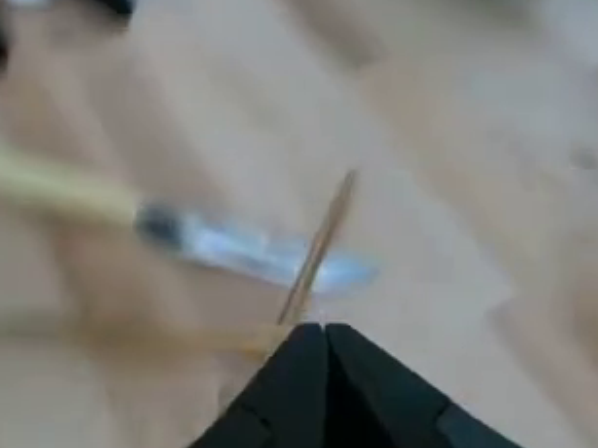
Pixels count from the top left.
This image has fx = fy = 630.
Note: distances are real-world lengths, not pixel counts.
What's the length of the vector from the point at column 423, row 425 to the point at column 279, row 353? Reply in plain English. 27 millimeters or so.
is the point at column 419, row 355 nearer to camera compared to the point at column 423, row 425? No.
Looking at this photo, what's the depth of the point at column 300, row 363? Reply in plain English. 87 millimeters, roughly.
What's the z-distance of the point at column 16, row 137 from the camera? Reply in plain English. I'd estimate 305 millimeters.
